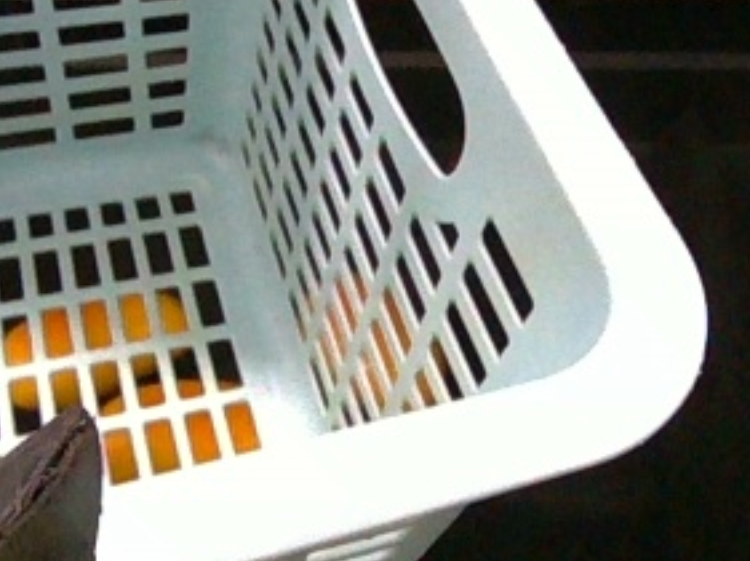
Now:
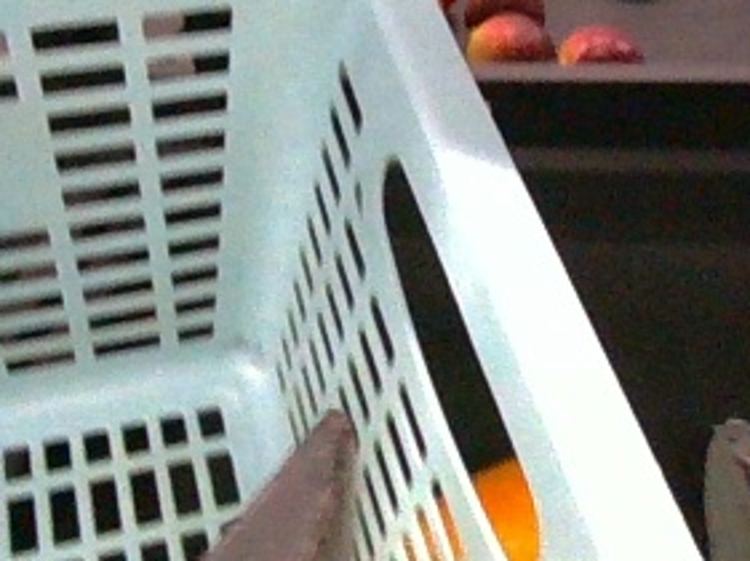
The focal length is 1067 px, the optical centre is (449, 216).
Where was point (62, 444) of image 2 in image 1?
[45, 217]
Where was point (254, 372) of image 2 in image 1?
[221, 159]
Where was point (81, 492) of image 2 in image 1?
[63, 255]
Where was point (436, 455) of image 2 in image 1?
[381, 117]
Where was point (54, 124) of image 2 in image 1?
out of view
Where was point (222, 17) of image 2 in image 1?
out of view
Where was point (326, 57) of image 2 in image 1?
out of view
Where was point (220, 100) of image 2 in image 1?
out of view
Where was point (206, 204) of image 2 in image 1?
out of view
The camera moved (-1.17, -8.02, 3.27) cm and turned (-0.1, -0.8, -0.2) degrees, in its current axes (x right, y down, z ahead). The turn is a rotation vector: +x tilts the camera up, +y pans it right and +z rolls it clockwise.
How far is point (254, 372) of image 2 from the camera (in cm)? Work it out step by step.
In image 1: (221, 159)
Lens distortion: small
Corrected for the turn = (221, 159) rotated by (0.1, 0.8, 0.2) degrees = (237, 157)
Parallax in y = 157 - 372 = -215 px
Pixels from centre = 157 - 216 = -59 px
Depth = (focal length × move down - pixels from centre × move ahead) / parallax = (1067 × (-8.02) - (-59) × 3.27) / (-215) = (-8557.34 - (-192.93)) / (-215) = -8364.41 / (-215) = 38.9 cm
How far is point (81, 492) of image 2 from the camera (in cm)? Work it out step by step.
In image 1: (63, 255)
Lens distortion: small
Corrected for the turn = (63, 255) rotated by (0.1, 0.8, 0.2) degrees = (80, 252)
Parallax in y = 252 - 492 = -240 px
Pixels from centre = 252 - 216 = 36 px
Depth = (focal length × move down - pixels from centre × move ahead) / parallax = (1067 × (-8.02) - 36 × 3.27) / (-240) = (-8557.34 - 117.72) / (-240) = -8675.06 / (-240) = 36.1 cm
